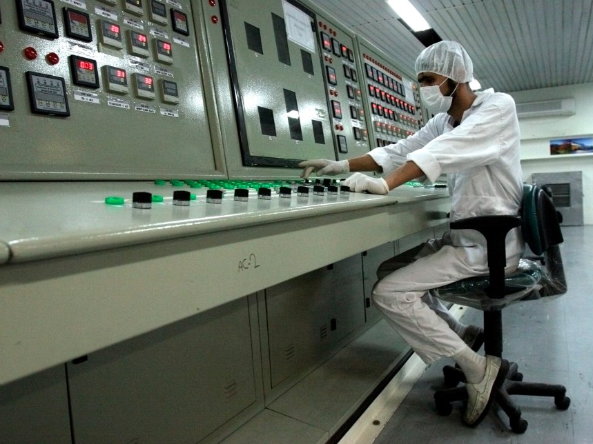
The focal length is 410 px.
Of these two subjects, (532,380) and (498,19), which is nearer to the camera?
(532,380)

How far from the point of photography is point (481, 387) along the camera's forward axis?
4.92 ft

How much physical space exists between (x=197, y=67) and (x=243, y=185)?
44cm

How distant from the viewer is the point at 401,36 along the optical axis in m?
5.13

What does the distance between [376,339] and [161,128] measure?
5.20ft

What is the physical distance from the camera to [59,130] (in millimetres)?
978

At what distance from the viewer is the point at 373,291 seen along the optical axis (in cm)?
157

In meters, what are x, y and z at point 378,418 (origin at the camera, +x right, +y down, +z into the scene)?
(0.31, 0.75, 1.58)

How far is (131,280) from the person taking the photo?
564mm

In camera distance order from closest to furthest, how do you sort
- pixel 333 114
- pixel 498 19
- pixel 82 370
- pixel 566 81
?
pixel 82 370
pixel 333 114
pixel 498 19
pixel 566 81

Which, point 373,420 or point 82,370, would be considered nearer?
point 82,370

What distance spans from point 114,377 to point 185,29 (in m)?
1.06

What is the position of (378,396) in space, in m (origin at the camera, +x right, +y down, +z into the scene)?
(0.33, 0.71, 1.68)

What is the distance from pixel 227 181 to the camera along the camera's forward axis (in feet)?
4.35

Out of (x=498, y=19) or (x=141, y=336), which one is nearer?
(x=141, y=336)

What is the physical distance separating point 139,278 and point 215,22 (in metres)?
1.19

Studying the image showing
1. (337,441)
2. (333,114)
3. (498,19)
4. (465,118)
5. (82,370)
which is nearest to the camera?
(82,370)

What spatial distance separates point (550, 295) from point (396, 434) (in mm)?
746

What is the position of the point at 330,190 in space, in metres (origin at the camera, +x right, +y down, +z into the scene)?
(0.11, -0.10, 1.31)

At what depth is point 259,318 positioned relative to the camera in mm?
1570

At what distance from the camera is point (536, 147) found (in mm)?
8145

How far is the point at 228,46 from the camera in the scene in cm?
149

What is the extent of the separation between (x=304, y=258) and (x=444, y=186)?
1921mm
